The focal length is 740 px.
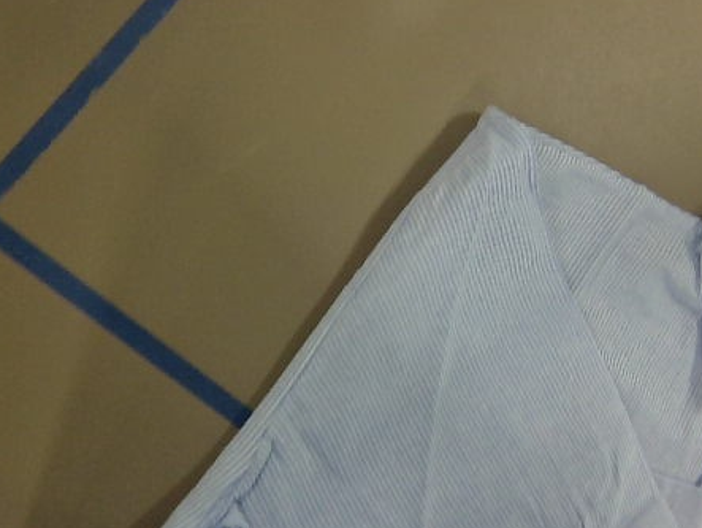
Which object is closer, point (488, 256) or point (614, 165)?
point (488, 256)

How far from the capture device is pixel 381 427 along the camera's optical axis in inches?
13.95

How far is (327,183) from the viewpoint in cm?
34.9

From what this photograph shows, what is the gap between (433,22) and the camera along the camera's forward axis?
36.7 centimetres

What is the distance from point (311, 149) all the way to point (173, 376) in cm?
12.1

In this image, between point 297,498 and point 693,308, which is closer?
point 297,498

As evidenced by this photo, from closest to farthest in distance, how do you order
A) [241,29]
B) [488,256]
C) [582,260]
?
[241,29] < [488,256] < [582,260]

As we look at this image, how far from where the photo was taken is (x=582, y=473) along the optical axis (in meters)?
0.393

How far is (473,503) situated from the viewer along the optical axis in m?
0.371

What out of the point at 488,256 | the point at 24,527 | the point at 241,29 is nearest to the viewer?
the point at 24,527

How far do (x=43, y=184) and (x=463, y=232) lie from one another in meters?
0.194

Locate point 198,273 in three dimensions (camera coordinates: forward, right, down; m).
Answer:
(0.328, -0.068, 0.004)

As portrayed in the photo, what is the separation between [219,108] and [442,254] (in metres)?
0.127

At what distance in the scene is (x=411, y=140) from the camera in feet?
1.193

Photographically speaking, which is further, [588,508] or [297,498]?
[588,508]

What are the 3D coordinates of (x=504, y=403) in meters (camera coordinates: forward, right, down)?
(0.380, 0.079, 0.072)

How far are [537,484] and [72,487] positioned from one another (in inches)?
8.98

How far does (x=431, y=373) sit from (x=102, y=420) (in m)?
0.156

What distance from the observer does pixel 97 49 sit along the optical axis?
12.32 inches

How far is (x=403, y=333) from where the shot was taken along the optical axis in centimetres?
36.2

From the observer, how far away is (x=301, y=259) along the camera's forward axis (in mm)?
345

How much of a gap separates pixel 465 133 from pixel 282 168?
0.320ft

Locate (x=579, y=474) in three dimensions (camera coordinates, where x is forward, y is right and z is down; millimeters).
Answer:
(392, 121, 112)
